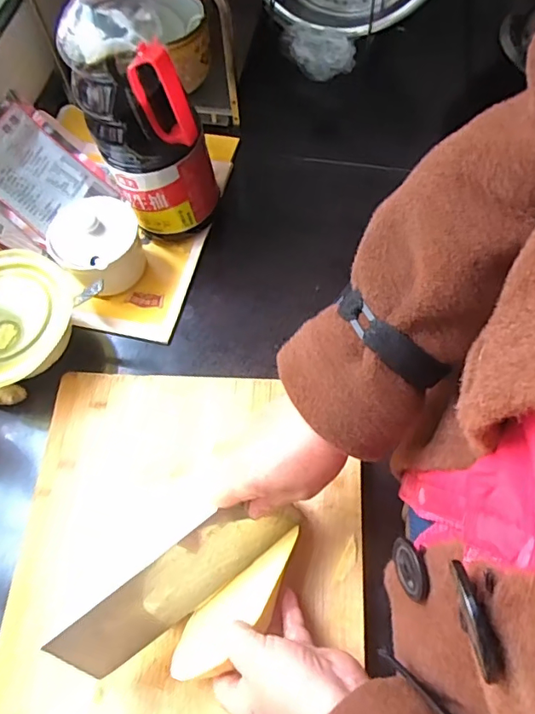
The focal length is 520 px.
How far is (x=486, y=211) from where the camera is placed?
26.6 centimetres

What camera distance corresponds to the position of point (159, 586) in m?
0.40

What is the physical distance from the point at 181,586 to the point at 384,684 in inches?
6.91

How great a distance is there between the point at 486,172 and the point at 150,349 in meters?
0.42

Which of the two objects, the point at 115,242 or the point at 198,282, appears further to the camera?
the point at 198,282

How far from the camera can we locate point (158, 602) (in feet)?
1.34

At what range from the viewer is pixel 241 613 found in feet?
1.32

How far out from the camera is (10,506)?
95.0 centimetres

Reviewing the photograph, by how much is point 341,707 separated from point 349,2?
897 mm

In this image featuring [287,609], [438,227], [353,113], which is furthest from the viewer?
[353,113]

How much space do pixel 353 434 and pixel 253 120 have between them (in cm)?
67.3

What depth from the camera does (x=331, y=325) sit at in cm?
34.0

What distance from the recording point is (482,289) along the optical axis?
279 mm

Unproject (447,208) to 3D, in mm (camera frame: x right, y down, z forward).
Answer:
(97, -80, 276)

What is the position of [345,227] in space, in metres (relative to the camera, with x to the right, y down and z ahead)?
(0.098, -0.162, 0.648)

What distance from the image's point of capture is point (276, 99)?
83.0 cm

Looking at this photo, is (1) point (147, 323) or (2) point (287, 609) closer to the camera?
(2) point (287, 609)

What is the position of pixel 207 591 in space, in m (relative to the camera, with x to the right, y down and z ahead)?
(-0.050, 0.196, 0.430)

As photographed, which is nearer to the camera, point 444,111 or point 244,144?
point 244,144

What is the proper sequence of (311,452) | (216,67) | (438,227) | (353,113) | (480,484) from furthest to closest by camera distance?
(353,113), (216,67), (311,452), (438,227), (480,484)

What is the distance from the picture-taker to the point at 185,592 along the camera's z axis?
0.42 m

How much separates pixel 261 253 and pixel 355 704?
1.600 ft

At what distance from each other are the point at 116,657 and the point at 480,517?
336 millimetres
